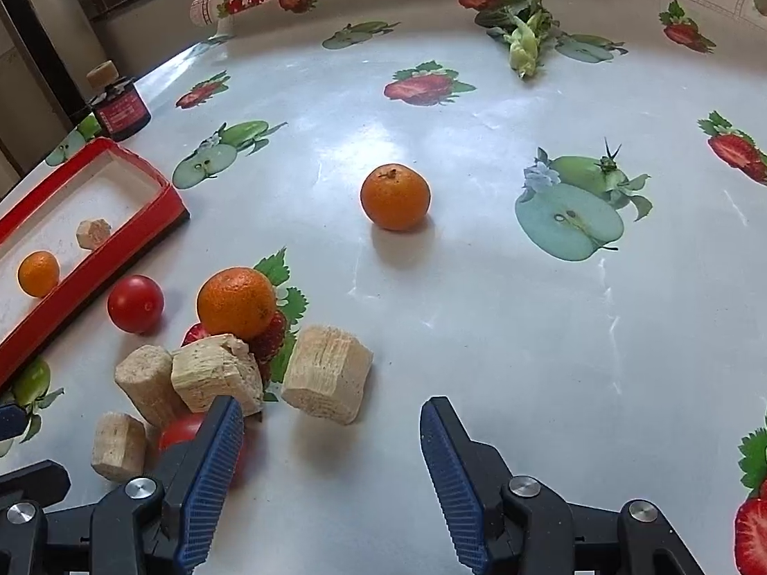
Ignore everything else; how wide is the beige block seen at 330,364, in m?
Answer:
around 0.029 m
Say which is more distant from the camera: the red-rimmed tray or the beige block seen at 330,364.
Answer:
the red-rimmed tray
